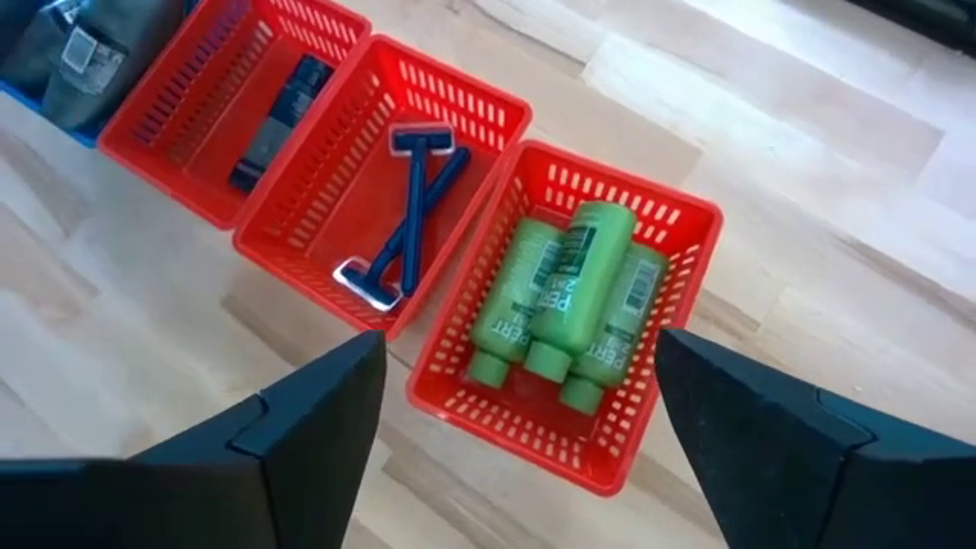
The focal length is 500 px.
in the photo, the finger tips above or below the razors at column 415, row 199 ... below
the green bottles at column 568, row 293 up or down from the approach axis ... down
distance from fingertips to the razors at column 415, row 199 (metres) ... 0.213
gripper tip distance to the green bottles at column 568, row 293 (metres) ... 0.150
